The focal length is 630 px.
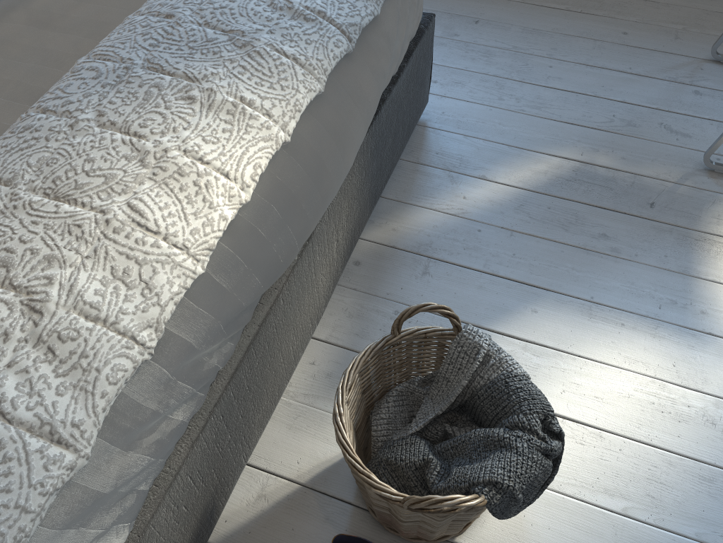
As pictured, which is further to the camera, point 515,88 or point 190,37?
point 515,88

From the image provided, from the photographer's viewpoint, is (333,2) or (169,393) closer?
(169,393)

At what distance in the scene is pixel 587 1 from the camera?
7.43ft

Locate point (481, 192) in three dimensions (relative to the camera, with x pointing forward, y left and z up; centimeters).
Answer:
(168, -32, 24)

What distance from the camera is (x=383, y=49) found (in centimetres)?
127

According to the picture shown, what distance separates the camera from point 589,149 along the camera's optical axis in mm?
1778

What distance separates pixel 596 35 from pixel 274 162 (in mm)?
1602

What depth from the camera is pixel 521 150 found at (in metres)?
1.78

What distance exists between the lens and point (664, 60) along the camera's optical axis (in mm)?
2034

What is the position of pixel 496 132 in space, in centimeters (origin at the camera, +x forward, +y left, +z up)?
(183, -39, 44)

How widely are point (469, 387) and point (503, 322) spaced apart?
1.33 feet

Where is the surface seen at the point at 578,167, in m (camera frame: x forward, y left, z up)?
(1.73, -0.60, 0.32)

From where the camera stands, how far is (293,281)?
1.15 m

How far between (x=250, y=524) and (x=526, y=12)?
76.2 inches

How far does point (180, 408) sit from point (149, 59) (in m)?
0.56

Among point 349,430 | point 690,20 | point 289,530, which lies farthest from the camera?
point 690,20

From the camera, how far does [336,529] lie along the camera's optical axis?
1.15 meters

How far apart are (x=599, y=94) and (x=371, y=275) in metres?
1.00

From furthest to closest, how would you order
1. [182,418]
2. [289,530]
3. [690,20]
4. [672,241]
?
[690,20] → [672,241] → [289,530] → [182,418]

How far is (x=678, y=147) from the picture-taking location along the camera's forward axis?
1778 mm

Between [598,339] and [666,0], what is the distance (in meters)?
1.55

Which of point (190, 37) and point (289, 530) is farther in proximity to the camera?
point (289, 530)

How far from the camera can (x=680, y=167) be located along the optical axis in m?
1.73
